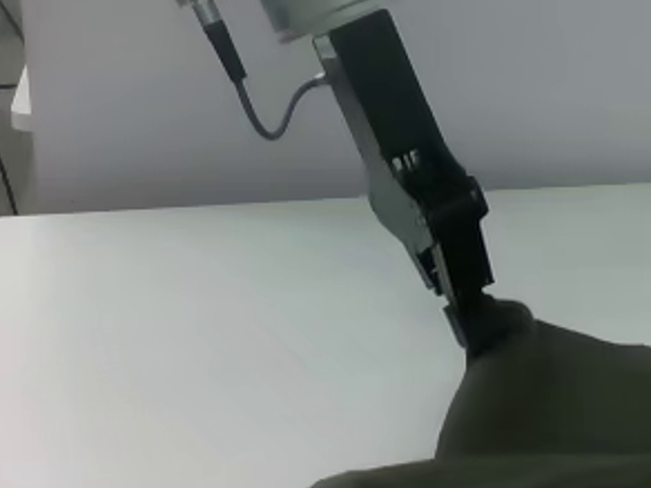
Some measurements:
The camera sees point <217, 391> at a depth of 60.5cm.
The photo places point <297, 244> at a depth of 76.6cm.
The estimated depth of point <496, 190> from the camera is 83.9cm.
